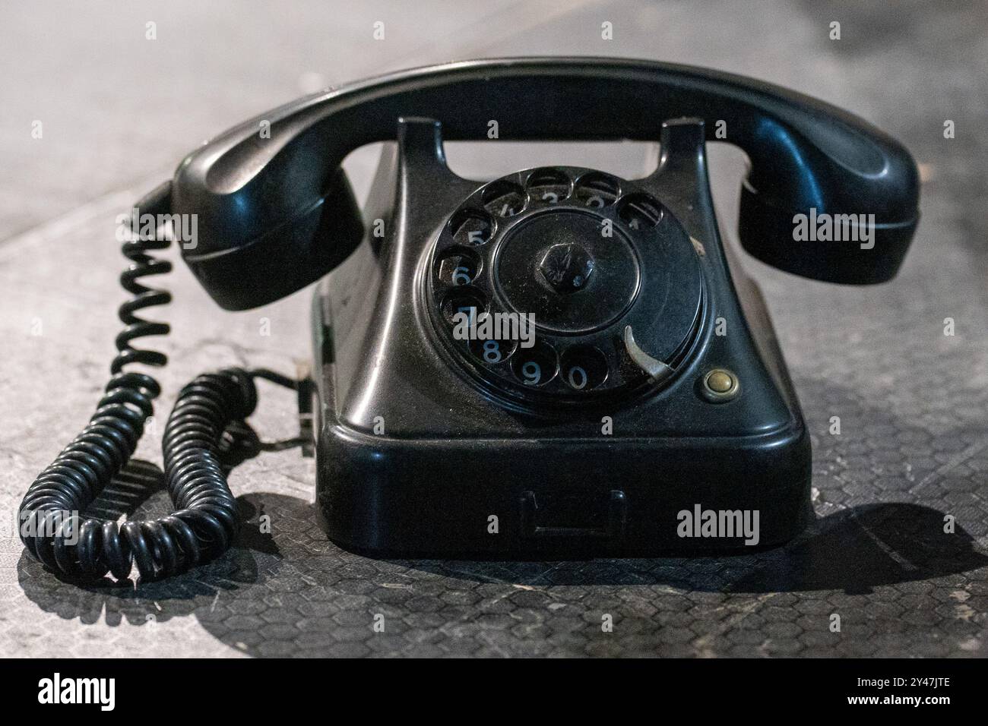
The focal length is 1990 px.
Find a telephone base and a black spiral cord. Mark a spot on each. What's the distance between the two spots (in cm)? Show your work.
Telephone base: pixel (562, 496), depth ≈ 62.3 cm
Black spiral cord: pixel (118, 437), depth ≈ 68.5 cm
Gap across the image ≈ 15.1 cm
Depth gap = 68.5 - 62.3 = 6.2 cm
Straight-line distance = sqrt(gap across the image^2 + depth gap^2) = sqrt(15.1^2 + 6.2^2) = 16.3 cm
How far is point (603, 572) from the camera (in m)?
0.633
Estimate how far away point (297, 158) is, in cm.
67.8
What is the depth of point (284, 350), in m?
0.812
